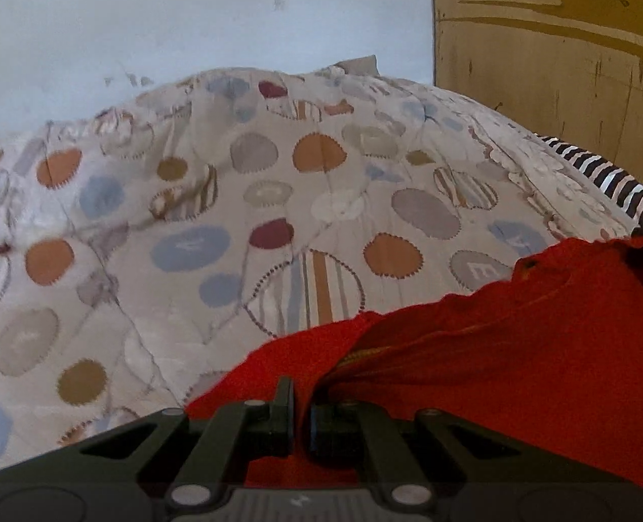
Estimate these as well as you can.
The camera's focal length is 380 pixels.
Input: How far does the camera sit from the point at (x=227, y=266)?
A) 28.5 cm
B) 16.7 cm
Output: A
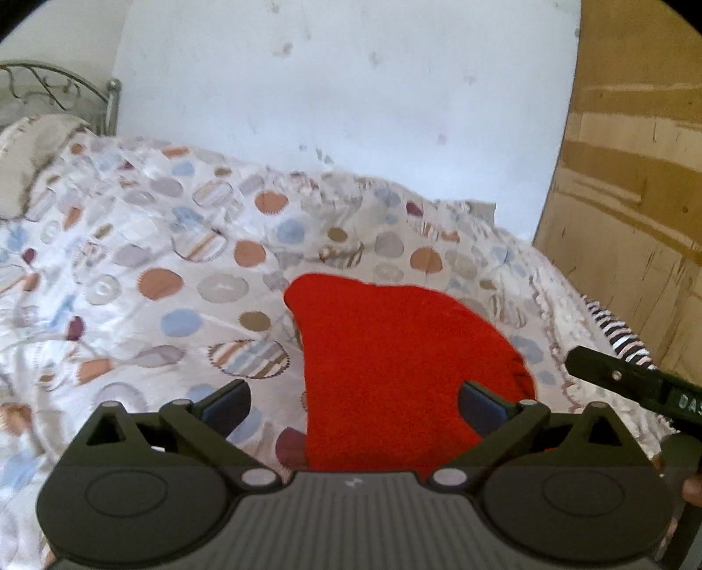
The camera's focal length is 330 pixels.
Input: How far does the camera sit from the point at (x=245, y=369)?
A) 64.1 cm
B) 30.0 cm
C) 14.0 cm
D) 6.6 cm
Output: B
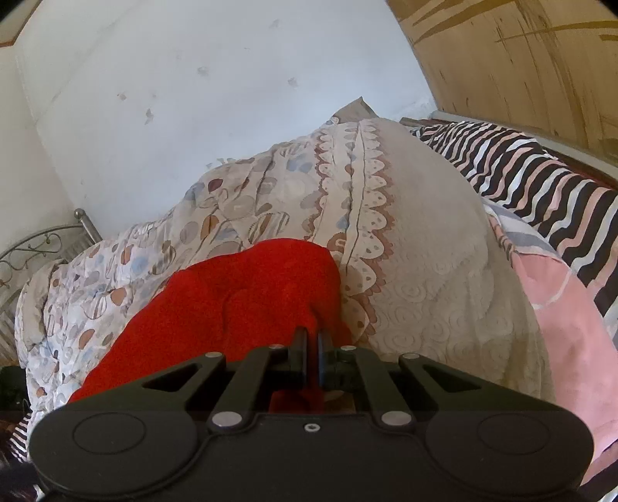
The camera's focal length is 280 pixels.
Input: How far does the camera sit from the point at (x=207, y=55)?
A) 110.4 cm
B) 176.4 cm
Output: A
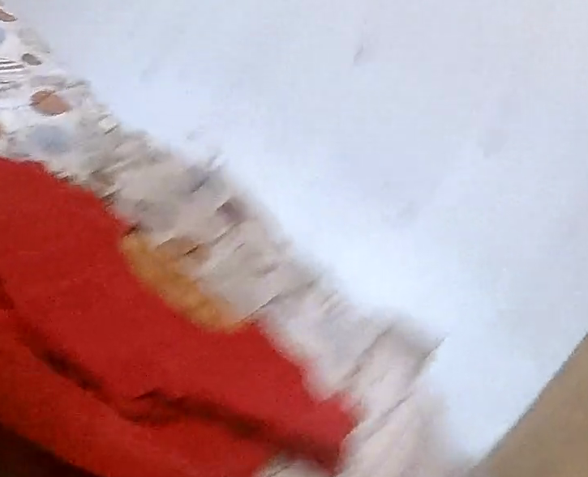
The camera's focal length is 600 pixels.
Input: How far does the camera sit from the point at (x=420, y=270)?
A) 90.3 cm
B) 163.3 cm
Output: B
